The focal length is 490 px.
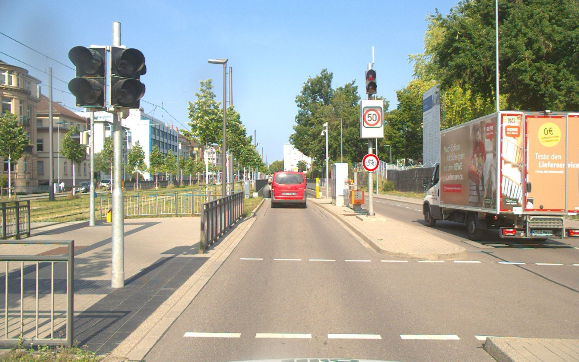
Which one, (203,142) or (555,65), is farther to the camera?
(555,65)

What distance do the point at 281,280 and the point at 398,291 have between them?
172cm

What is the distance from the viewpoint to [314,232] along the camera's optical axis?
45.8ft

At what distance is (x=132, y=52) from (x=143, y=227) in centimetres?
889

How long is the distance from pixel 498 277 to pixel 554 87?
28.0 meters

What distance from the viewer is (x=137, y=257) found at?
920 cm

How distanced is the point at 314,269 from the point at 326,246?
2779 millimetres

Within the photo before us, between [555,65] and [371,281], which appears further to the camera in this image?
[555,65]

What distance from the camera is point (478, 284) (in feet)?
23.4

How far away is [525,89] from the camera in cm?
3540

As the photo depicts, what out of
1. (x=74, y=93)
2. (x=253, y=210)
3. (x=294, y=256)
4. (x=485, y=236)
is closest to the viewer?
(x=74, y=93)

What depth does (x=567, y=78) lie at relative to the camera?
29843mm

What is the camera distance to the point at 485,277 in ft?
25.0

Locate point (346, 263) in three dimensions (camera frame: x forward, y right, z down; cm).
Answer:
(880, 95, 147)

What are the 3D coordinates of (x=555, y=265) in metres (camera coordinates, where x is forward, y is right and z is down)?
(8.94, 4.80, 1.53)

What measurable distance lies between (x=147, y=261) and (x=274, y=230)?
590 centimetres

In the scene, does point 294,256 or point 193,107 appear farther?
point 193,107

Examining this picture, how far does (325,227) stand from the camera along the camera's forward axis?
606 inches

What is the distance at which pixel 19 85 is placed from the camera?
66887 millimetres

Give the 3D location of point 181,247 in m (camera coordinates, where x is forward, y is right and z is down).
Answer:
(10.44, -2.42, 1.43)

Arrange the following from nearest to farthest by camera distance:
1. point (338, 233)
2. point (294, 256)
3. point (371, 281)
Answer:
1. point (371, 281)
2. point (294, 256)
3. point (338, 233)

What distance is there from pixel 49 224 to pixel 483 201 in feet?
48.4

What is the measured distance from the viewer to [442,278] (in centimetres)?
752
